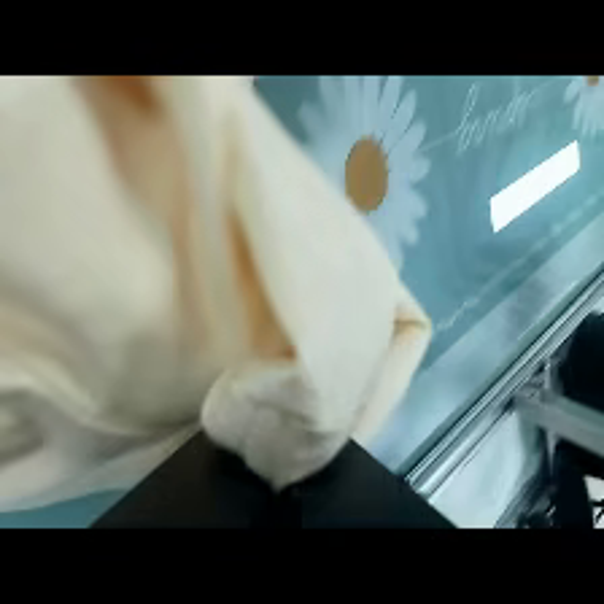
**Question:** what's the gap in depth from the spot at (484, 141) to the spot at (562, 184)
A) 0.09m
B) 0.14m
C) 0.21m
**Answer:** A) 0.09m

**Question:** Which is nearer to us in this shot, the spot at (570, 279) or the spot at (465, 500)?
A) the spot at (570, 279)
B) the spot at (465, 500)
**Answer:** B) the spot at (465, 500)

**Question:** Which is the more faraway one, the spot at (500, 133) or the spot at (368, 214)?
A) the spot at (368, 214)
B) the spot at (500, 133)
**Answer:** B) the spot at (500, 133)

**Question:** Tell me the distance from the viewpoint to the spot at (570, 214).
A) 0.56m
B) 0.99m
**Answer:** A) 0.56m

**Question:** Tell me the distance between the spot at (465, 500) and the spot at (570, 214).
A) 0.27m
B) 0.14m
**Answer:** A) 0.27m

